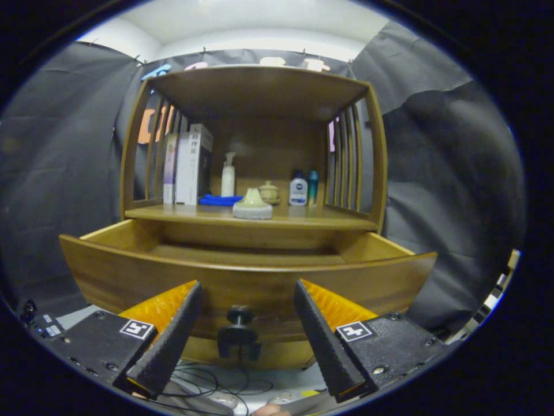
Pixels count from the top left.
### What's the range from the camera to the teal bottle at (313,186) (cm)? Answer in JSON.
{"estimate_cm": 65.5}

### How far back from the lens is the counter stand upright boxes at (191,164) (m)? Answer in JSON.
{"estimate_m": 0.468}

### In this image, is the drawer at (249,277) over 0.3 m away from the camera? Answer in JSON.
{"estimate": false}

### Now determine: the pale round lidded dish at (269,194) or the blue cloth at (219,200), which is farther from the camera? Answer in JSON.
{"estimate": "pale round lidded dish"}

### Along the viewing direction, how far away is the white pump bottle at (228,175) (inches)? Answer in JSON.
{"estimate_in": 23.5}

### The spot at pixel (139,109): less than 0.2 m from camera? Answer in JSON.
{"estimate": false}

